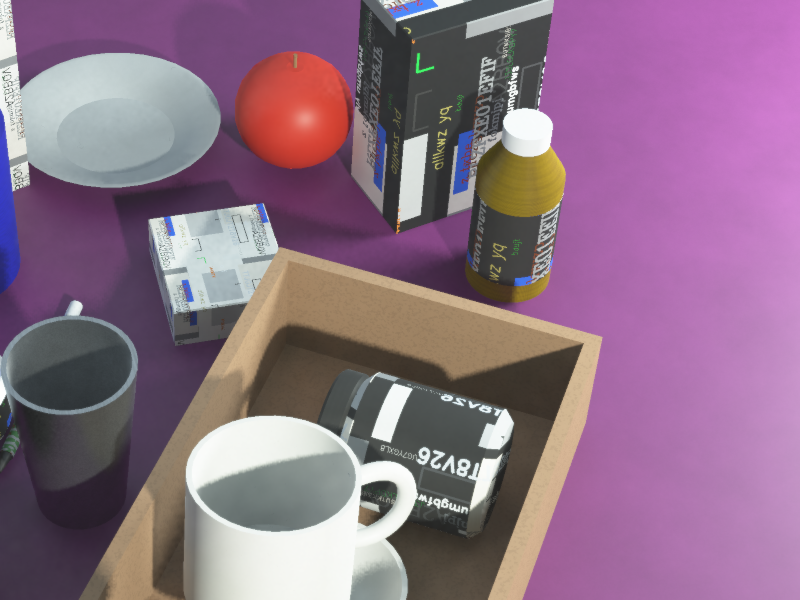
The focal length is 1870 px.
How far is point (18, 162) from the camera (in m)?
1.238
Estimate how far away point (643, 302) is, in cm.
121.4
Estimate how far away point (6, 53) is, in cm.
117.5
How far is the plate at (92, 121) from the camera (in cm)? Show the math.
True size ≈ 13.3 cm
Edges: (24, 129), (219, 109)
Apparent size = √((219 - 24)² + (129 - 109)²) = 196 px
Distance = focal length · true size / apparent size = 1870 · 13.3 / 196 = 126.9 cm
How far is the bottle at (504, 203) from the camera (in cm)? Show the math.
True size ≈ 5.5 cm
Edges: (473, 199), (560, 211)
Apparent size = √((560 - 473)² + (211 - 199)²) = 88 px
Distance = focal length · true size / apparent size = 1870 · 5.5 / 88 = 116.9 cm
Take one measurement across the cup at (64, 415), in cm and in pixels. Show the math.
True size ≈ 12.2 cm
Edges: (55, 523), (73, 316)
Apparent size = √((73 - 55)² + (523 - 316)²) = 208 px
